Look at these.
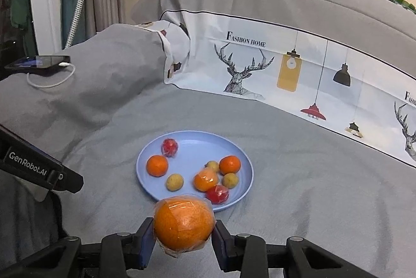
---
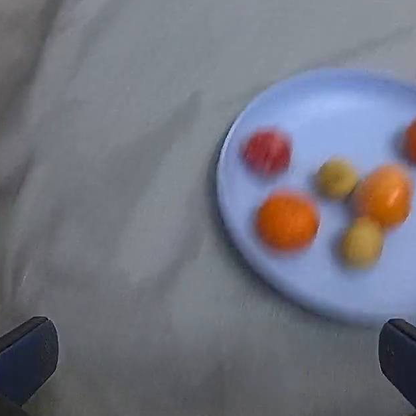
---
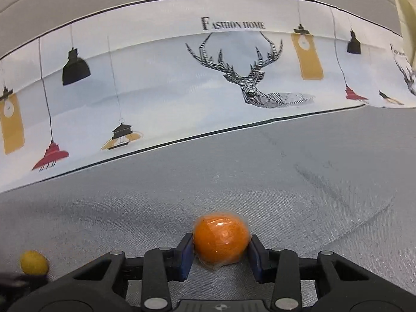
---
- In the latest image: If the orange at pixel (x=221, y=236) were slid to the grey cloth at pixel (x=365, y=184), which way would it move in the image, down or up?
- up
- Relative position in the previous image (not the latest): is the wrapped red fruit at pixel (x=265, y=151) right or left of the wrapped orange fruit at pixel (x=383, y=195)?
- left
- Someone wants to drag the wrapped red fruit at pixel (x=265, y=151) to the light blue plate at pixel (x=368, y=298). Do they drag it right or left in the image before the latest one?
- right
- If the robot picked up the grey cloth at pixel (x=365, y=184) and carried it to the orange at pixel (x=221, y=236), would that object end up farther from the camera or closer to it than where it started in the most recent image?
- closer
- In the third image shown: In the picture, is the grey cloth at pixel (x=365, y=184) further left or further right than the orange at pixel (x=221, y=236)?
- right
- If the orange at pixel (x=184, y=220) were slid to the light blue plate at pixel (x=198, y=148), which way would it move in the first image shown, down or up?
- up
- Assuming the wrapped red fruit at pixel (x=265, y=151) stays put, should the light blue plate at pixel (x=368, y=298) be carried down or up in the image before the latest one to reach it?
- up
